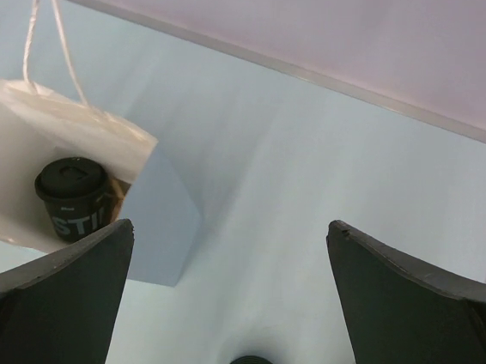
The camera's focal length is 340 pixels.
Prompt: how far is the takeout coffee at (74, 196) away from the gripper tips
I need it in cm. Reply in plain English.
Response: Measured at the fingertips, my distance to the takeout coffee at (74, 196) is 33.5 centimetres.

